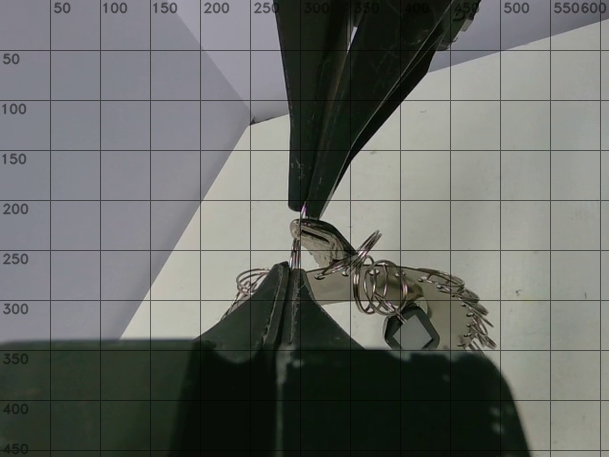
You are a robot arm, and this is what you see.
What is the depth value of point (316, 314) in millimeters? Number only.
96
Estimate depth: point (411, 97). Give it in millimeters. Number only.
621
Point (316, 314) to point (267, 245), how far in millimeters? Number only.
490
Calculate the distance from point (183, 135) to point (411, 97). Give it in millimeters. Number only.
454
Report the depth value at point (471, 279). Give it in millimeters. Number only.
373
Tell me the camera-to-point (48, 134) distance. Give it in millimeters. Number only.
575
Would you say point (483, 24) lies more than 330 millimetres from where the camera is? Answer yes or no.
yes
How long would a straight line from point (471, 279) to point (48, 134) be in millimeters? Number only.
632
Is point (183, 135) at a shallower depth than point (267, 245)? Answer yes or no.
no
